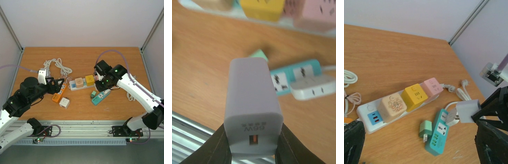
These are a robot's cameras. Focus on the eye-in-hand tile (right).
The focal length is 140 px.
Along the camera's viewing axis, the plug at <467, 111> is 32.5 cm out.
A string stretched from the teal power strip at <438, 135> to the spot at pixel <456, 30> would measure 71.4 cm.
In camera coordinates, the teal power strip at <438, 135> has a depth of 44.2 cm.
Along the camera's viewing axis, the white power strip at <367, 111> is 37.0 cm out.
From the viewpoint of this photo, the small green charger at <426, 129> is 42.0 cm away.
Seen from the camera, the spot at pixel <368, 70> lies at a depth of 48.3 cm.
